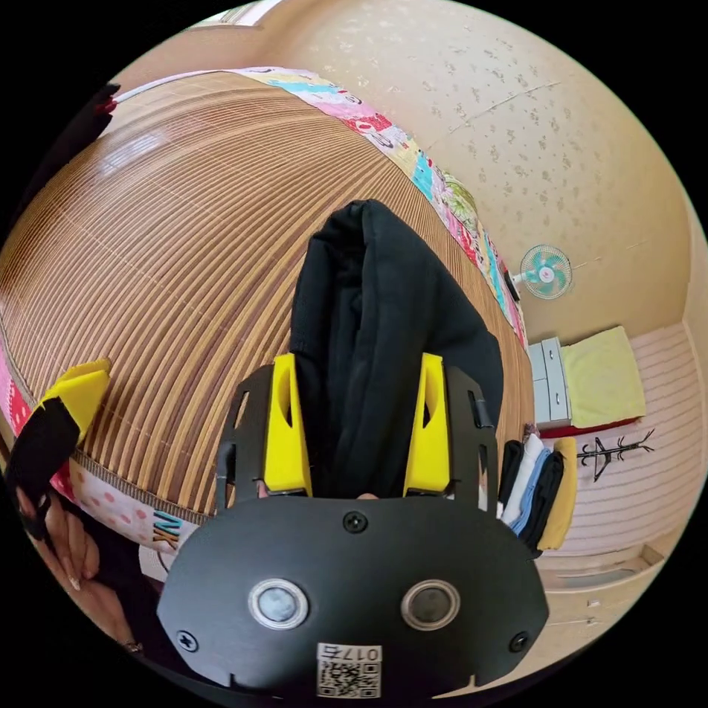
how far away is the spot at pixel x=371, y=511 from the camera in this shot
4.5cm
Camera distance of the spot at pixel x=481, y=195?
96.4cm
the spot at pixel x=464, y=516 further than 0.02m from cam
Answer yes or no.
Yes
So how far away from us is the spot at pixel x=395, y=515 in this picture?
4.4cm
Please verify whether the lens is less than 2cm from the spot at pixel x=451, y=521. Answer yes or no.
No
